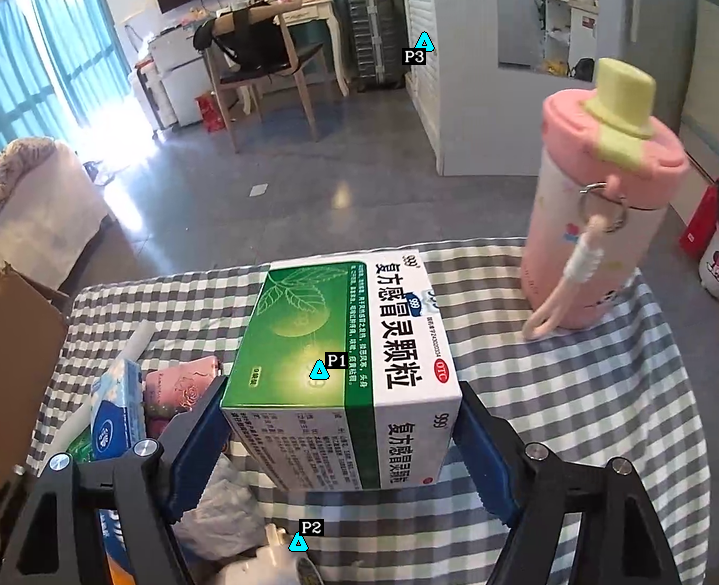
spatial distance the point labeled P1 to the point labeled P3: 55 in
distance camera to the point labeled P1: 4 in
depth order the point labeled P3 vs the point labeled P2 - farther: The point labeled P3
